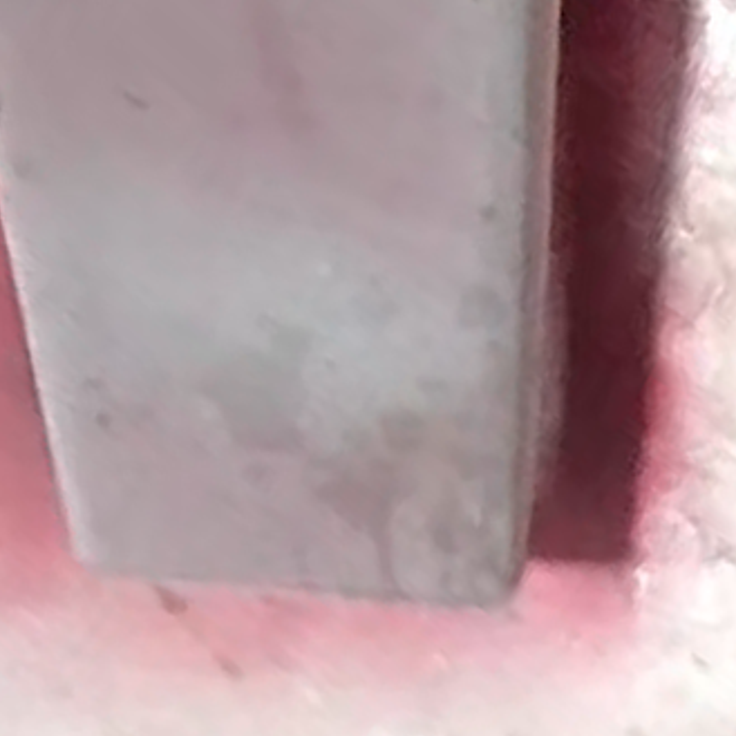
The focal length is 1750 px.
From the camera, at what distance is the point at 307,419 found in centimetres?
56.7

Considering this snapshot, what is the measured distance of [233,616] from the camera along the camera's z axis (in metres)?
0.798

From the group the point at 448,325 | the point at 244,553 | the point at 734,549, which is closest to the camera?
the point at 448,325

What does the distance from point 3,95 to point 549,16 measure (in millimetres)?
162

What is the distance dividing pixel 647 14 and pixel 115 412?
22.4cm

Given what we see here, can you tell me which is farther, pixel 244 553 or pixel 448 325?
pixel 244 553

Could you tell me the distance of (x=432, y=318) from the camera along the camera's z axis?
541 millimetres

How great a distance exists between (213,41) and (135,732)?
1.557 ft

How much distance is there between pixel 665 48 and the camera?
59.6 cm

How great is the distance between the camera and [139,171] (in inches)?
20.45

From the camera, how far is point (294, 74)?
49.4 centimetres

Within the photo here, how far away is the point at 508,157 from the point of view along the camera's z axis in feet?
1.676

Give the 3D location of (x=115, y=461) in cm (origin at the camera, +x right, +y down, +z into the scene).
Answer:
(-8.7, 3.2, 60.1)

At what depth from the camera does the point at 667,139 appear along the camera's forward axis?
61.7 cm

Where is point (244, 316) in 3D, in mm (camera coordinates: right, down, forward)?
(-39, -16, 547)

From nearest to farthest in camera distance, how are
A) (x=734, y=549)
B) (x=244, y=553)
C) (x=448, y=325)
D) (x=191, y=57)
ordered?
(x=191, y=57)
(x=448, y=325)
(x=244, y=553)
(x=734, y=549)

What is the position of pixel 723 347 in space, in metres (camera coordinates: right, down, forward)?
(0.135, -0.008, 0.664)

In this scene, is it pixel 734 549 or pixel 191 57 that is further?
pixel 734 549

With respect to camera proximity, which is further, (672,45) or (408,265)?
(672,45)

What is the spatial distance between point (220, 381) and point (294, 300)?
4.1cm

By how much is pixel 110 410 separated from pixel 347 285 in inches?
4.02

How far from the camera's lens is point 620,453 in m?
0.706

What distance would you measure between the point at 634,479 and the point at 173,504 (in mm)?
206
